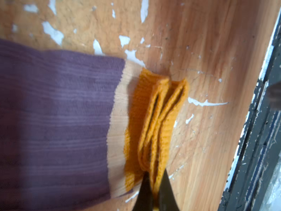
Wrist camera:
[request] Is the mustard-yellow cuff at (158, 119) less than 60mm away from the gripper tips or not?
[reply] Yes
